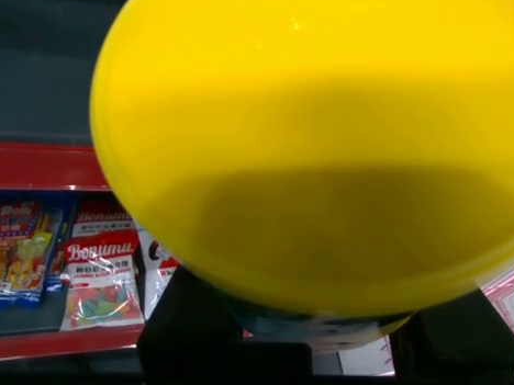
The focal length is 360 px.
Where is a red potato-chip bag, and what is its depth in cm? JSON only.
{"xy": [102, 304], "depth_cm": 61.7}
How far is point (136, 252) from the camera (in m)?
0.670
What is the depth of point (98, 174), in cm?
30.9
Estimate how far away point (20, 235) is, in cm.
64.4
